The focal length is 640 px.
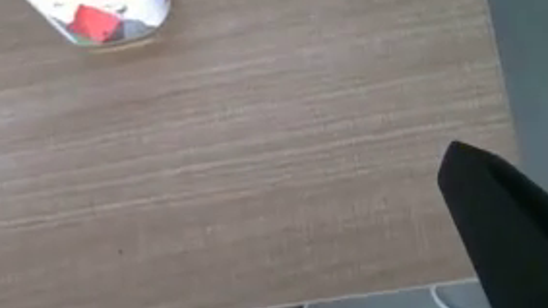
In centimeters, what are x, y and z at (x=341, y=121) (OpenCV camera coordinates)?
(3.3, -1.7, 34.5)

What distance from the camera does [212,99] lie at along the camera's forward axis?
34.4 centimetres

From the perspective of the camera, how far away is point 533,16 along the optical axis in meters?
1.138

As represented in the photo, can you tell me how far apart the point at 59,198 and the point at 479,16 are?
0.783 feet

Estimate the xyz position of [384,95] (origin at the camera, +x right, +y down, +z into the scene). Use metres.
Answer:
(0.054, -0.030, 0.348)

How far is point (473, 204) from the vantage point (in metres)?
0.116

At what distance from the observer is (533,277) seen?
0.320ft

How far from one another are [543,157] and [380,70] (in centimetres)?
81.9

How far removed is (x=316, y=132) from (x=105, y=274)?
0.135 meters

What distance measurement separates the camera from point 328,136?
344 mm

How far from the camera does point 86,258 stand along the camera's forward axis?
331mm

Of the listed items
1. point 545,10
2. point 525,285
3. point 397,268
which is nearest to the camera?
point 525,285

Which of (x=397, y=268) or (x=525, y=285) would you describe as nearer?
(x=525, y=285)

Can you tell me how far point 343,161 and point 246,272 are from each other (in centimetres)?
7.6

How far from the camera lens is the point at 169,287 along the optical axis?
1.088 feet

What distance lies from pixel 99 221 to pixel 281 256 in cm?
9.9

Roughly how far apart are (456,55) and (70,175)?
21.1 cm

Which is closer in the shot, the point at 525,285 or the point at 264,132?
the point at 525,285

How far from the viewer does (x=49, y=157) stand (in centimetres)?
33.6

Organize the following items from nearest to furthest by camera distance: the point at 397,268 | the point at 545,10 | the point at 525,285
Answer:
the point at 525,285 < the point at 397,268 < the point at 545,10

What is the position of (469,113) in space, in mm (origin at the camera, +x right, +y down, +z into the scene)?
(95, -20, 349)

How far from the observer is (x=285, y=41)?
350mm
